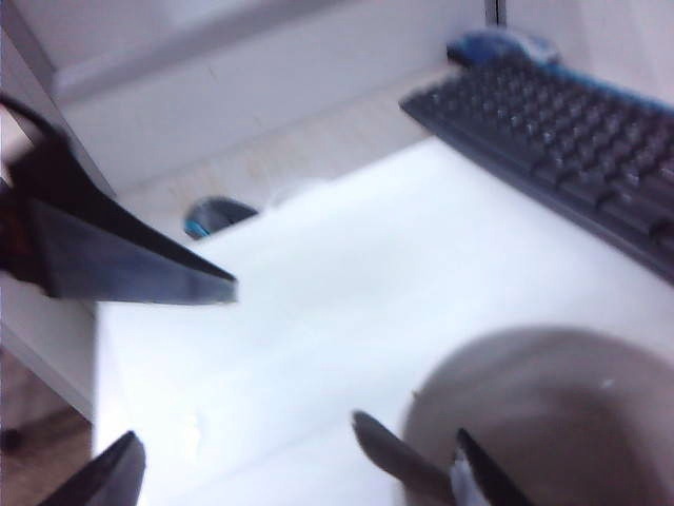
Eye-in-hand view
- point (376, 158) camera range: 53.8 centimeters
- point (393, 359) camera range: 29.4 centimeters
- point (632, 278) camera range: 29.6 centimeters
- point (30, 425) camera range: 112.9 centimeters
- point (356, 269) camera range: 36.3 centimeters
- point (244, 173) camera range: 58.1 centimeters
